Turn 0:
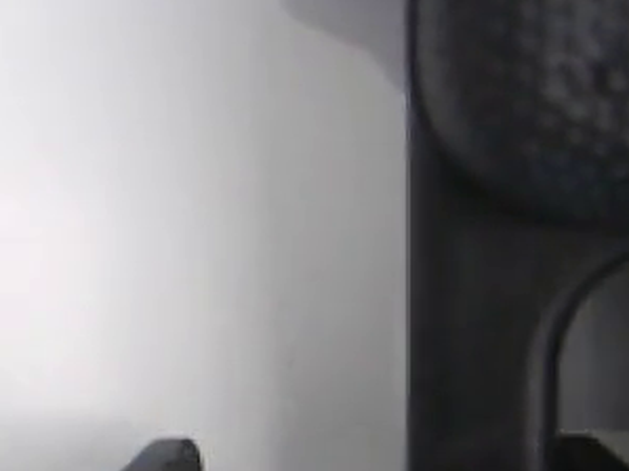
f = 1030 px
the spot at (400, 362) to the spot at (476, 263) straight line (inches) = 1.6
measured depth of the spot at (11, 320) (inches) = 5.4
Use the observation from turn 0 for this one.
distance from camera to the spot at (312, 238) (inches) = 5.2
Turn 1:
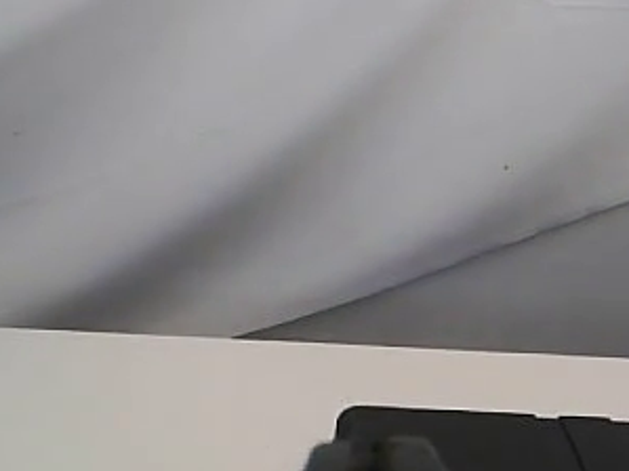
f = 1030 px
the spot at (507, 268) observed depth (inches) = 38.8
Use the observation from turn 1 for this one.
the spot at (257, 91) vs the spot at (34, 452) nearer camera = spot at (34, 452)
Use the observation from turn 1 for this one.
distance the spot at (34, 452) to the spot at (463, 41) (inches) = 20.6
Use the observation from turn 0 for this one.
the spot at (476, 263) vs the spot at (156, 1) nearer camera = spot at (476, 263)
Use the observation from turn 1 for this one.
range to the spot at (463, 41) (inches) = 35.3
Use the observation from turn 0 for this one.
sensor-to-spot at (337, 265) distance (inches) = 5.2
